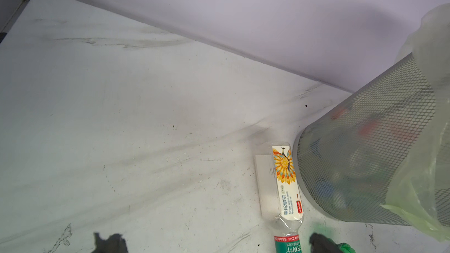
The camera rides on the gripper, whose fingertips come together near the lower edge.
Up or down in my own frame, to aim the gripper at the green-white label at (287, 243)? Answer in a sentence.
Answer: Move down.
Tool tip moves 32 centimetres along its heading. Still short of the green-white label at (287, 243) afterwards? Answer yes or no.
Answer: no
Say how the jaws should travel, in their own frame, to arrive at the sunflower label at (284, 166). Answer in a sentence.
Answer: It's 10.9 centimetres to the right, 9.6 centimetres down and 20.3 centimetres forward in the gripper's frame.
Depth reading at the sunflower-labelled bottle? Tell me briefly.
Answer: Close to 30.1 centimetres.
